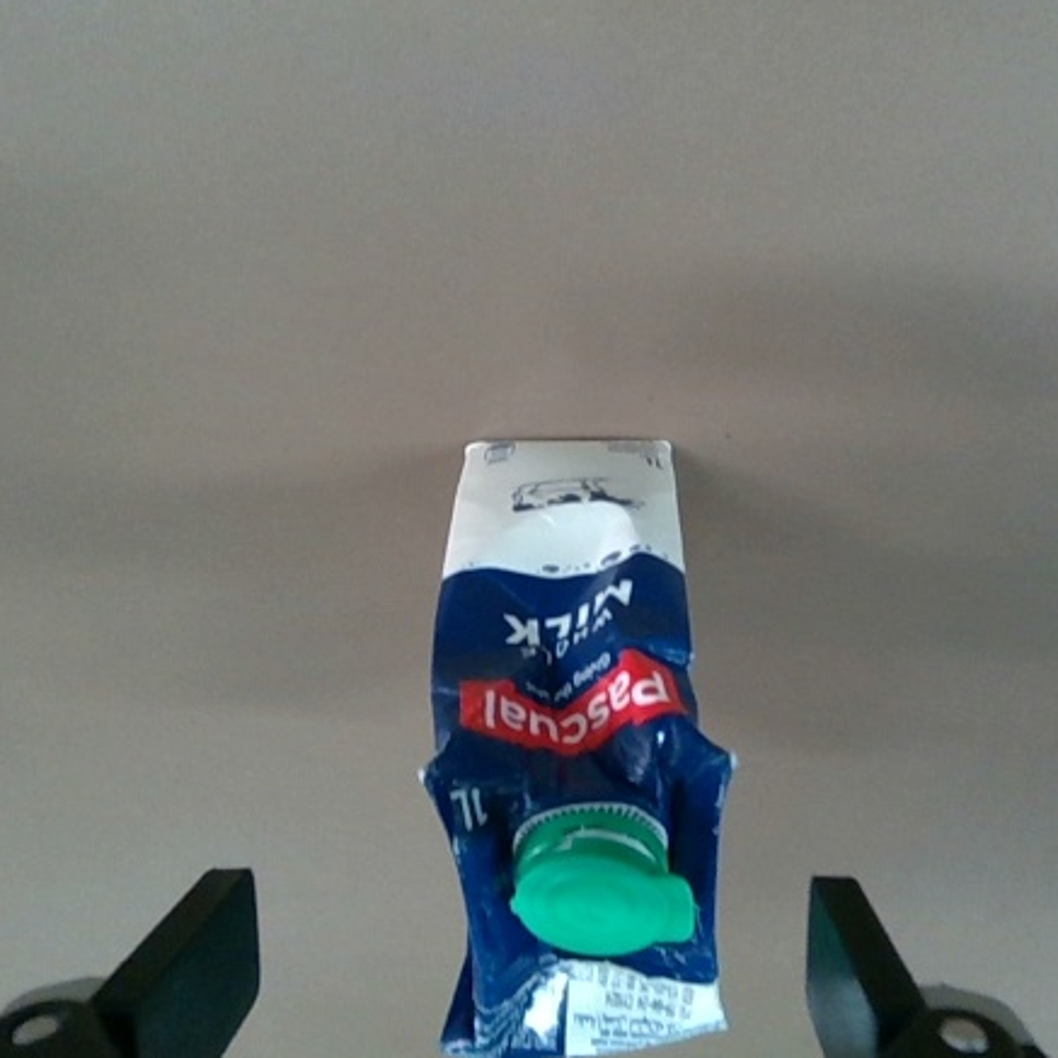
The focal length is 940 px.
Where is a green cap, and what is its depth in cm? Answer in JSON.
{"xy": [601, 894], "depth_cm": 17.7}
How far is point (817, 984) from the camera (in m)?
0.144
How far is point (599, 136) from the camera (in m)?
0.292
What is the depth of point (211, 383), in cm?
32.8
